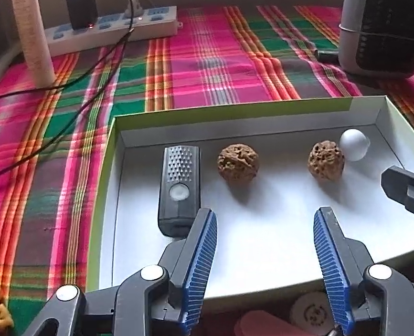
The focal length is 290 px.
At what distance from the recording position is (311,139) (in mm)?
242

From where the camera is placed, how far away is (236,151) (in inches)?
8.17

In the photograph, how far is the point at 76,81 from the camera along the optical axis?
0.335 m

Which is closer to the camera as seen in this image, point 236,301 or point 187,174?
point 236,301

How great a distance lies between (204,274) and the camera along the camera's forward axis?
97 mm

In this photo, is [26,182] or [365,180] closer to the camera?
[365,180]

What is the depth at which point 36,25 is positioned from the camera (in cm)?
28.1

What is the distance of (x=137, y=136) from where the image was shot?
0.790ft

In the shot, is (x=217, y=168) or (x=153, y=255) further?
(x=217, y=168)

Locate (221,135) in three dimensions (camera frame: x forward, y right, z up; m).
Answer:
(0.246, 0.011, 0.027)

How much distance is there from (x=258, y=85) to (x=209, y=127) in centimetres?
10.0

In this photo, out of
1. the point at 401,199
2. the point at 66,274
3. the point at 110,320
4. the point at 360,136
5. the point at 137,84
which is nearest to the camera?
the point at 110,320

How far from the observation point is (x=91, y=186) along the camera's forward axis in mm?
228

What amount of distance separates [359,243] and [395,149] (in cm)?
18.2

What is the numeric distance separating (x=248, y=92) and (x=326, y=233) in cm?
22.4

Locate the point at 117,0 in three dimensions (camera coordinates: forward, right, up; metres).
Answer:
(0.492, -0.188, 0.315)

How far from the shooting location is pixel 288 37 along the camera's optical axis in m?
0.393

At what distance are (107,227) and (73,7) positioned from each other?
1.191 feet

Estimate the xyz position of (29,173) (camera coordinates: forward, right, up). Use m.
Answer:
(0.240, -0.166, -0.009)

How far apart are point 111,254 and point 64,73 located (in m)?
0.285

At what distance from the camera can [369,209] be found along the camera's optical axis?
192 millimetres

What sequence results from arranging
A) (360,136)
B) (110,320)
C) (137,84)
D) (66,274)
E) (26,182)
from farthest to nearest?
(137,84) > (26,182) > (360,136) > (66,274) > (110,320)

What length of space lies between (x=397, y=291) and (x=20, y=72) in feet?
1.651
